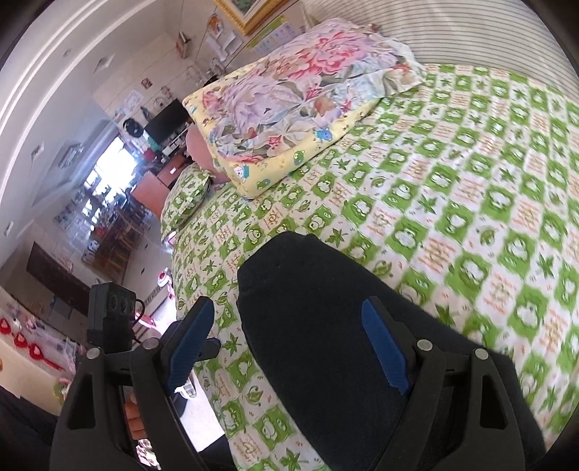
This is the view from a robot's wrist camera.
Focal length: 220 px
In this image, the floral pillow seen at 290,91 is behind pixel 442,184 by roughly 116 mm.
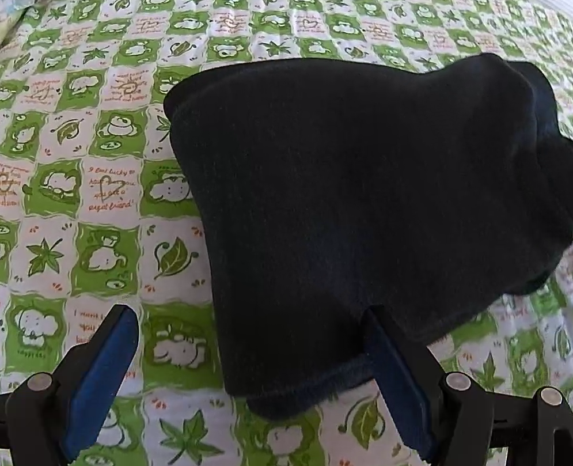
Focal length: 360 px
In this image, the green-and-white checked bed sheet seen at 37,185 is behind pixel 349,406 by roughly 31 mm.
